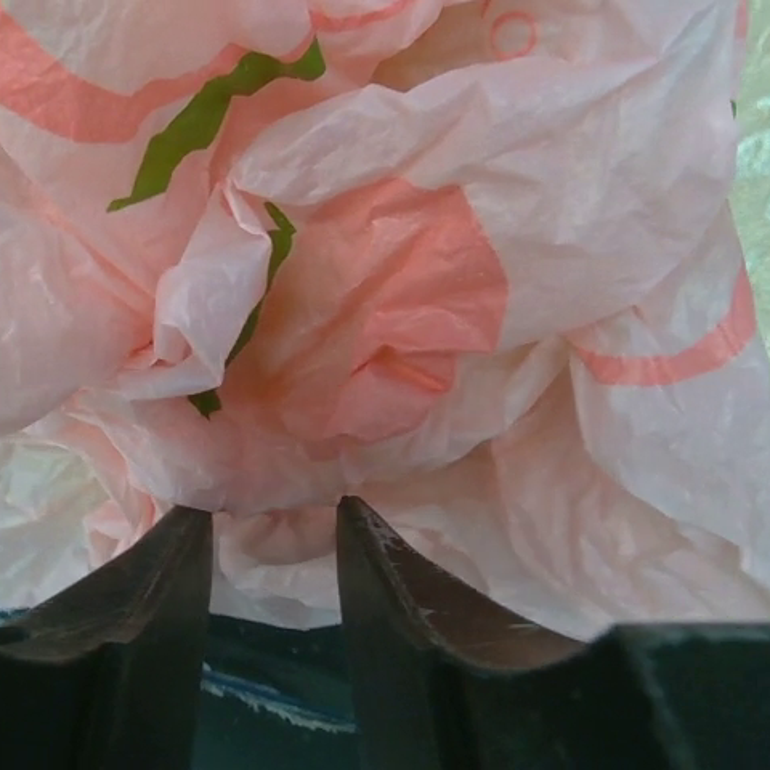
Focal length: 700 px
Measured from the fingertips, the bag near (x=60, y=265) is 0.07 m away.
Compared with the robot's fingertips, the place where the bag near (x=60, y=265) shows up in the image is higher.
